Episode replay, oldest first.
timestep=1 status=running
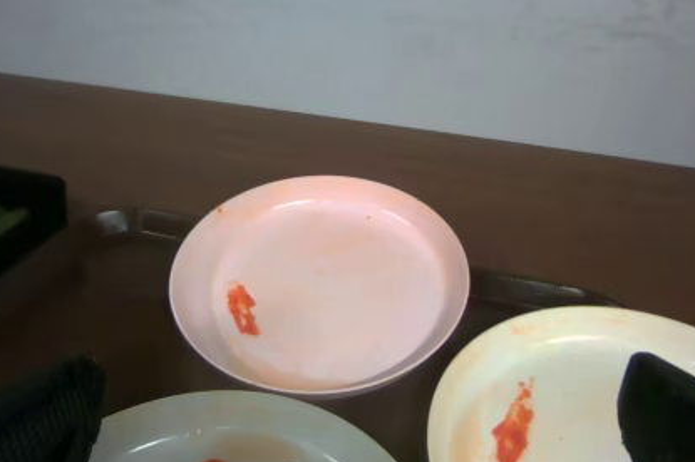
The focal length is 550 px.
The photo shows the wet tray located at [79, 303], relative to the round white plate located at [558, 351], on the left.
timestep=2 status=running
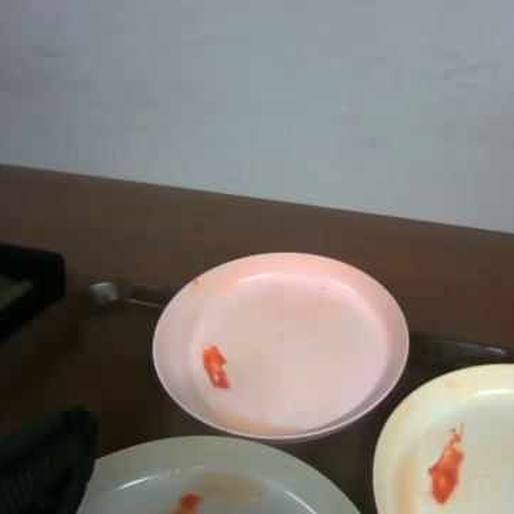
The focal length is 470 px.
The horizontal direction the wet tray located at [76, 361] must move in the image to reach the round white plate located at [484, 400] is right.
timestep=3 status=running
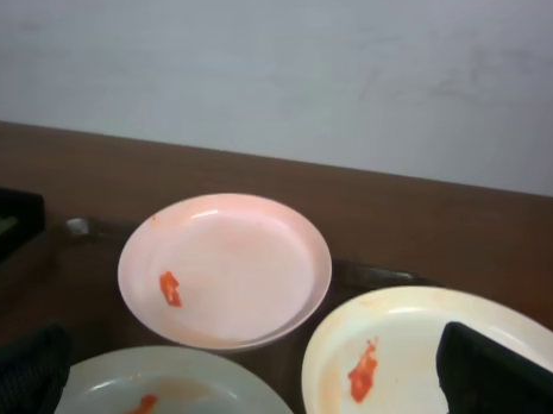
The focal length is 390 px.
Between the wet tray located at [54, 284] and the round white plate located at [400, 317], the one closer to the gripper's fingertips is the round white plate.
